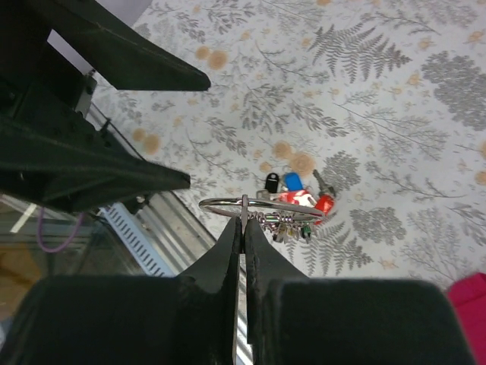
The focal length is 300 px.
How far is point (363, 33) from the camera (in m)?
0.469
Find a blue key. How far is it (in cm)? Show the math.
Pixel: (292, 180)
Edge pixels: (289, 172), (296, 190)
Size in pixels = √((296 − 289)² + (190 − 172)²) = 19 px
True size ≈ 2.9 cm
Depth = focal length × true size ÷ size in pixels = 300 × 2.9 ÷ 19 = 45.8 cm
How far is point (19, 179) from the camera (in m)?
0.147
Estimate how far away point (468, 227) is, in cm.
37.5
